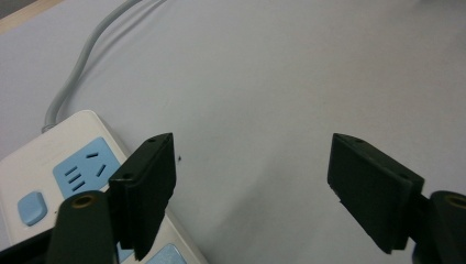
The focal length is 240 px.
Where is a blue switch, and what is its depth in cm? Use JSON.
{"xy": [31, 204], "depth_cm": 13.4}
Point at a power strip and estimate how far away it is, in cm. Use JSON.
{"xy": [65, 165], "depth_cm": 14.5}
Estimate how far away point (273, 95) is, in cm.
19.8
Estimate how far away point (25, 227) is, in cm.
12.8
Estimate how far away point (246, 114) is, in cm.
18.9
